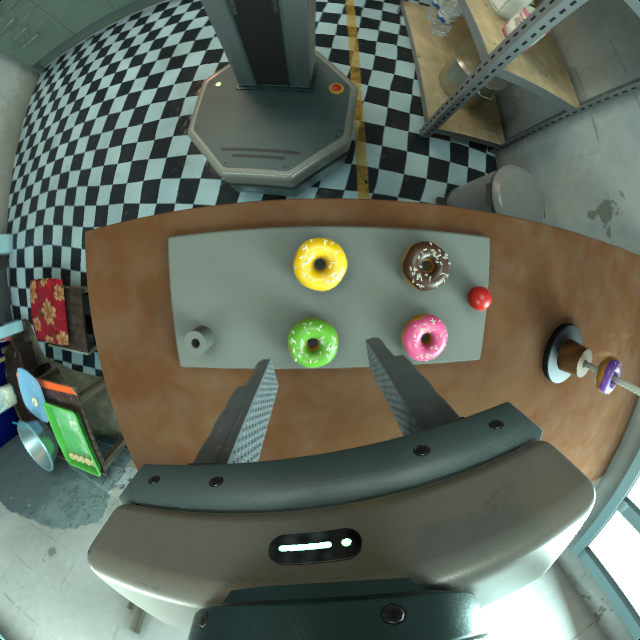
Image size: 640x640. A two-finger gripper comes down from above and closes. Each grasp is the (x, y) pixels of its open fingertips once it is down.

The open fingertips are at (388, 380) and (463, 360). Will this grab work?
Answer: No

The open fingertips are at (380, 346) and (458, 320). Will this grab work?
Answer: Yes

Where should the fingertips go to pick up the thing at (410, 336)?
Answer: [[401, 362], [440, 307]]

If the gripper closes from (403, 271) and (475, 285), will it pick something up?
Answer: No

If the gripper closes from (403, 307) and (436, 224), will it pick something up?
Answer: Yes

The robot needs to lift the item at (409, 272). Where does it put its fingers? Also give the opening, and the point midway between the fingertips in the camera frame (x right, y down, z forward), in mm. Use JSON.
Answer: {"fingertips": [[419, 300], [423, 231]], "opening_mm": 68, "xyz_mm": [98, -52, 245]}

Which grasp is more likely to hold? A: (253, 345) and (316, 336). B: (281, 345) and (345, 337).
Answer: B

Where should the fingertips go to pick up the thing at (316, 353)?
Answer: [[278, 339], [347, 339]]

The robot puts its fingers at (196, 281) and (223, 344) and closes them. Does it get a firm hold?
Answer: No

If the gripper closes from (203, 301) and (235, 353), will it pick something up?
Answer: No

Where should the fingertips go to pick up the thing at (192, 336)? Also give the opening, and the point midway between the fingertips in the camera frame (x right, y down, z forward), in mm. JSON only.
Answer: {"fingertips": [[188, 319], [215, 356]], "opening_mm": 46, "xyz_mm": [-119, 18, 256]}

